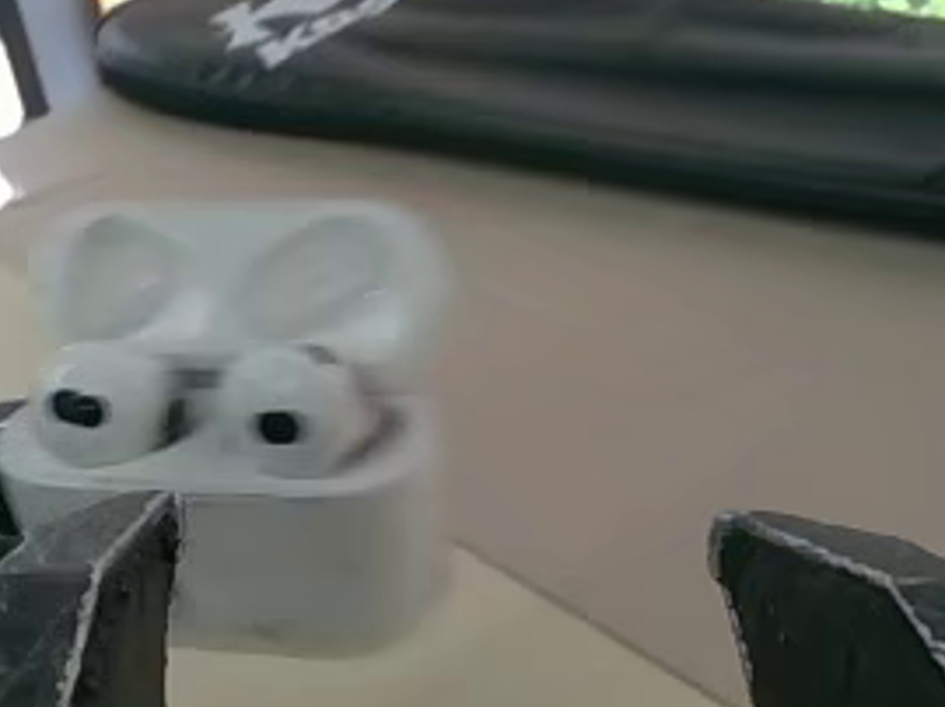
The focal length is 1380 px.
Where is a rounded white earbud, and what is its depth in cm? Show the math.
Position in the image: (103, 411)
Edges: (33, 406), (180, 406)
Apparent size = 180 − 33 = 147 px
Real size ≈ 1.8 cm
Depth = focal length × real size ÷ apparent size = 1380 × 1.8 ÷ 147 = 16.9 cm
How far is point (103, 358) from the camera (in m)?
0.160
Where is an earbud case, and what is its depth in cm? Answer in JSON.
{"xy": [313, 568], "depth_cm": 15.4}
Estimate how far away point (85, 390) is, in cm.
15.9
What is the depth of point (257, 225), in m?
0.159
